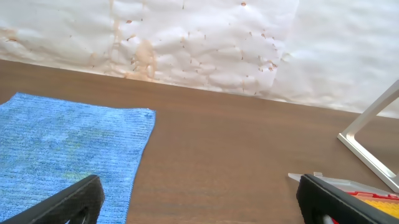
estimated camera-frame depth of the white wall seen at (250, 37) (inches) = 22
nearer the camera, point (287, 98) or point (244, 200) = point (244, 200)
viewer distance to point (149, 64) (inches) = 23
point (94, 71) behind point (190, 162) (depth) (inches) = 10
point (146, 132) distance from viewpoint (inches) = 15
